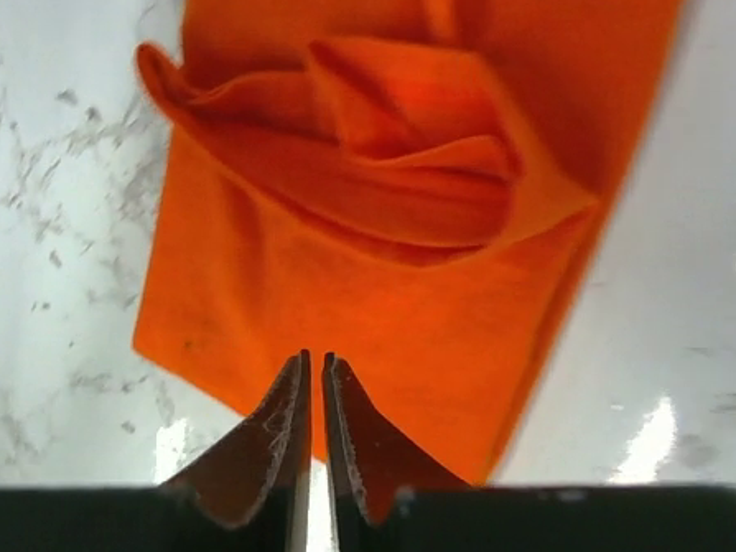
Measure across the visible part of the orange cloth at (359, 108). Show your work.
True size: about 17.5 cm
Edges: (185, 50), (616, 194)
Apparent size = sqrt((616 - 185)^2 + (194 - 50)^2) = 454 px
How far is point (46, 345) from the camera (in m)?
0.39
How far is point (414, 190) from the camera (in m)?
0.22
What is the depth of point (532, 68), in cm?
20.9
